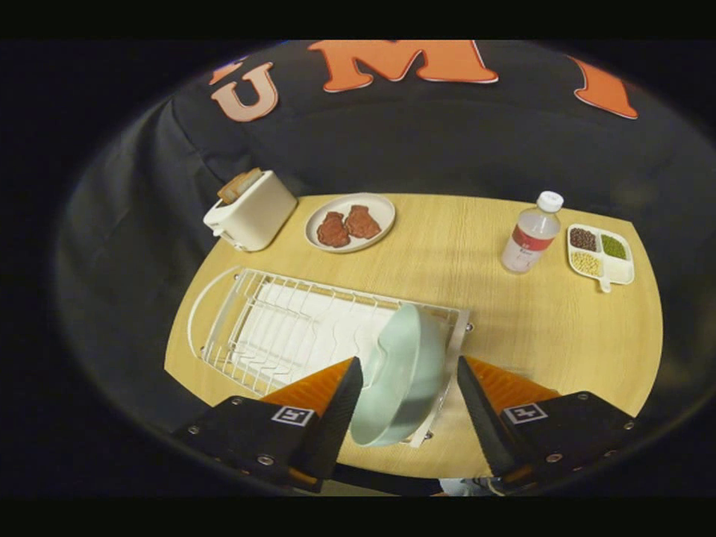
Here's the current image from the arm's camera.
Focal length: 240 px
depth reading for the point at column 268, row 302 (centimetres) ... 47.1
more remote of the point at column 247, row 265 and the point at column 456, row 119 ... point at column 247, row 265
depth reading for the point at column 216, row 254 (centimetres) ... 65.4
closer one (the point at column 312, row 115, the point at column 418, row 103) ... point at column 418, row 103
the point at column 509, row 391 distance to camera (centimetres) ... 8.2
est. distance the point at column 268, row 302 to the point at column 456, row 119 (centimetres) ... 53.5
